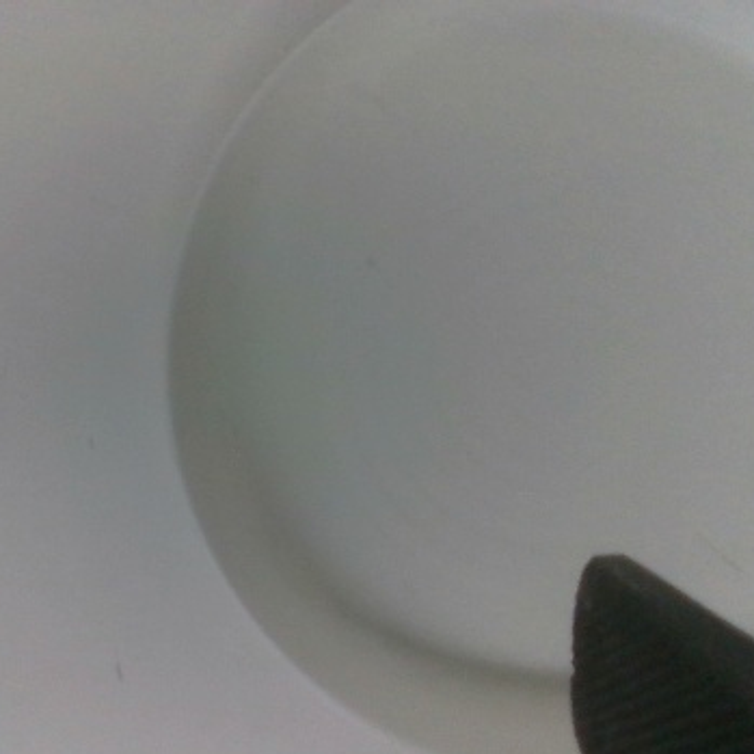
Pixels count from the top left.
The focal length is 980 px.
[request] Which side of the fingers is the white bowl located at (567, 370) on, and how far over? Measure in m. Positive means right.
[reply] +0.070
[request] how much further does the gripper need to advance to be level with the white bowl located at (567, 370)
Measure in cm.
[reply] 11.0
